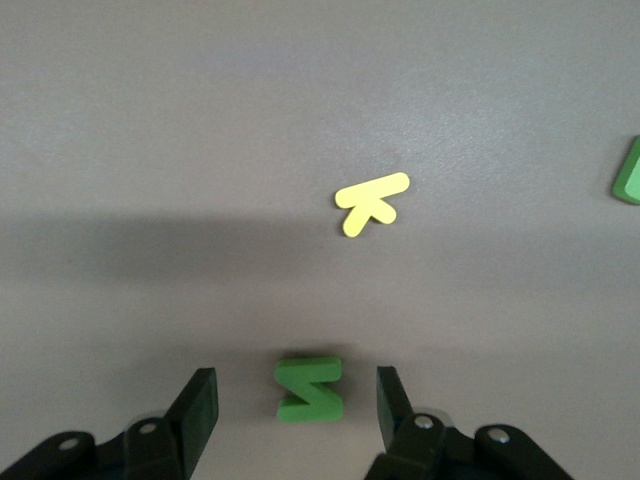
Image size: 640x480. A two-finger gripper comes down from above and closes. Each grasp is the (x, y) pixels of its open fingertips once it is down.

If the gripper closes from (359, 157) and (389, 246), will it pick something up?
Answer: Yes

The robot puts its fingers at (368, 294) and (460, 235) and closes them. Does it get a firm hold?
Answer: No

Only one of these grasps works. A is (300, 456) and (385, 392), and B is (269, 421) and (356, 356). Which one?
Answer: B

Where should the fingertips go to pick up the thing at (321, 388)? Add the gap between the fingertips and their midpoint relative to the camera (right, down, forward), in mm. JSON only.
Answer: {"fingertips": [[254, 389], [362, 385]], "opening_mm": 53, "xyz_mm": [-6, 71, 188]}

